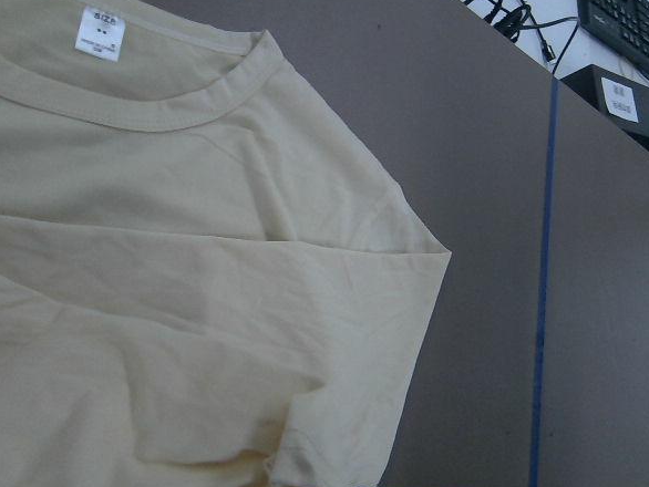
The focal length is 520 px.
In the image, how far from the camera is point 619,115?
2.175 feet

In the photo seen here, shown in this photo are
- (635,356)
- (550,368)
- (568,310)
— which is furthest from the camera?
(635,356)

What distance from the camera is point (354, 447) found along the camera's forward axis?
293 millimetres

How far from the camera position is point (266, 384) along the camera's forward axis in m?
0.276

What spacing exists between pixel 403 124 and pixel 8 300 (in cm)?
27.7

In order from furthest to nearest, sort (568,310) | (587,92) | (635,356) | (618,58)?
1. (618,58)
2. (587,92)
3. (635,356)
4. (568,310)

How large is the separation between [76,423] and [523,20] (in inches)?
22.73

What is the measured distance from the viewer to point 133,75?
27.6 centimetres

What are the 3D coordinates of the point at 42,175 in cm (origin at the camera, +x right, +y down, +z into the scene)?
(-13.1, -3.2, 24.2)

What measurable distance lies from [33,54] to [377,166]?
0.680 feet

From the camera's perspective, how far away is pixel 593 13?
785 millimetres

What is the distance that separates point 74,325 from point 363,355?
0.532ft

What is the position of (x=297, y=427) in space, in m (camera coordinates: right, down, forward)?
(-0.013, 0.090, 0.251)

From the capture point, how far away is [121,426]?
0.772 feet

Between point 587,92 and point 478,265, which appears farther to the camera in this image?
point 587,92

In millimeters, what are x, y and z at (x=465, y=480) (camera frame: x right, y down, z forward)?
(97, 164, 351)

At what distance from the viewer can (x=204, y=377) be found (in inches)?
10.24

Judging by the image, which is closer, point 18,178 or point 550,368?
point 18,178

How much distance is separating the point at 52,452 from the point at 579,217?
0.470 meters

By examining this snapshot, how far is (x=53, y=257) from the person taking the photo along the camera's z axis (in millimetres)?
237

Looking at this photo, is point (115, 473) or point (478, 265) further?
point (478, 265)

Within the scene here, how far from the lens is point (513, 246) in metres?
0.430

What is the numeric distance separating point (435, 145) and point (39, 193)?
0.275 metres
